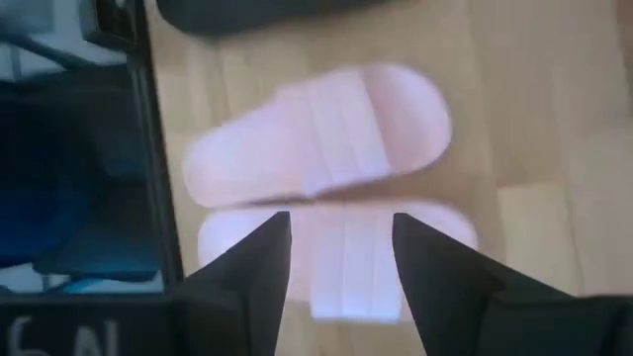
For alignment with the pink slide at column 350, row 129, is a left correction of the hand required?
No.

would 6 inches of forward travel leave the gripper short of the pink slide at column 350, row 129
Yes.

